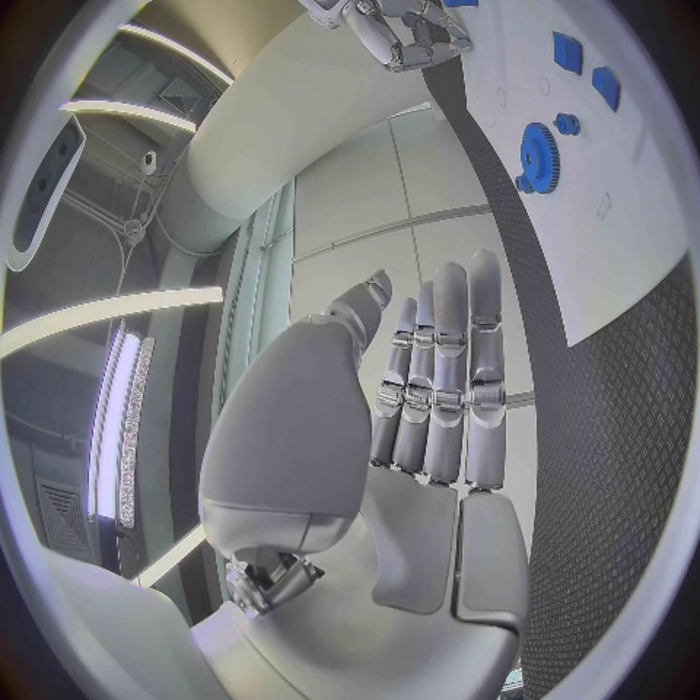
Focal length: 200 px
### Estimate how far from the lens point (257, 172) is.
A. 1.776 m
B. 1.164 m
B

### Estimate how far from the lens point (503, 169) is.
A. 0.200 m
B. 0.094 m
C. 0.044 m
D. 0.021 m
A

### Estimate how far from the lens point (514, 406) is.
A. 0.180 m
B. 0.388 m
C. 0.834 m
C

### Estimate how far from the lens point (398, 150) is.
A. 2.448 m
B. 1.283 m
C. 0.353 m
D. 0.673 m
B

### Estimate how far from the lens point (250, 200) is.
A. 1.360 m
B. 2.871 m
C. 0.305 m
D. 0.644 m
A

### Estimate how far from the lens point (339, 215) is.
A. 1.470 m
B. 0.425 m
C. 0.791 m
A

